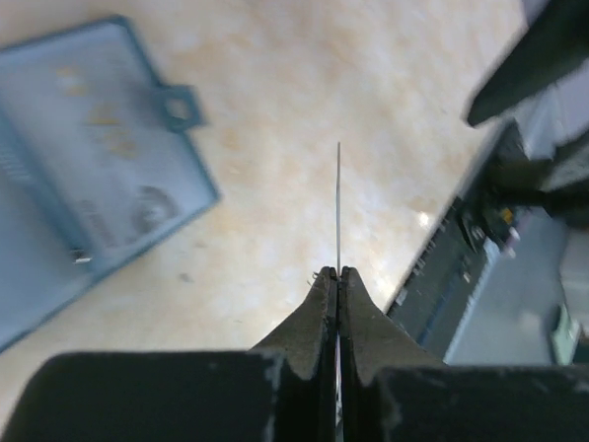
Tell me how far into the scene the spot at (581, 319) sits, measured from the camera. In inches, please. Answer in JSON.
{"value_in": 29.7}
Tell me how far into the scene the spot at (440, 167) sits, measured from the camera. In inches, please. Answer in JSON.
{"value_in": 17.0}
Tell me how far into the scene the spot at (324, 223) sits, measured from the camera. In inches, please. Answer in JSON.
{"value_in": 12.5}
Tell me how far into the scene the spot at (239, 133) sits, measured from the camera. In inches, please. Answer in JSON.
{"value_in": 10.4}
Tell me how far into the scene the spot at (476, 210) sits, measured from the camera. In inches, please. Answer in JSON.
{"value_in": 18.8}
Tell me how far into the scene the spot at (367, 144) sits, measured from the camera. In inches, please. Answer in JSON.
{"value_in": 13.7}
